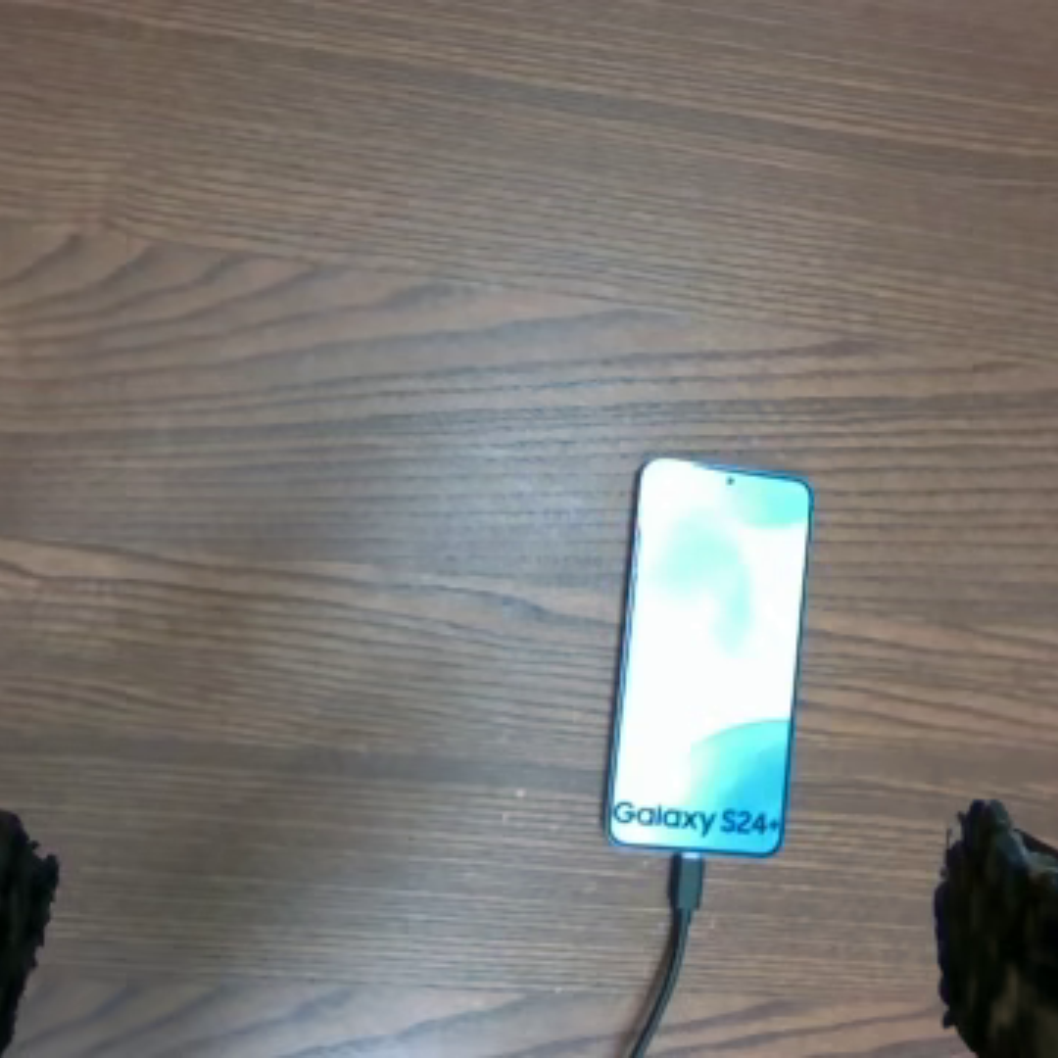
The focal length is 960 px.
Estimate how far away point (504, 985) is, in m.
0.384
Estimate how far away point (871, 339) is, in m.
0.424
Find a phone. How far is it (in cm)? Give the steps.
Location: (721, 515)
Edges: (692, 849), (729, 469)
Span in the image = √((729 − 692)² + (849 − 469)²) = 382 px
Real span ≈ 15.8 cm
Depth = focal length × real span / span in the image = 960 × 15.8 / 382 = 39.7 cm
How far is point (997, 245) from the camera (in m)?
0.437
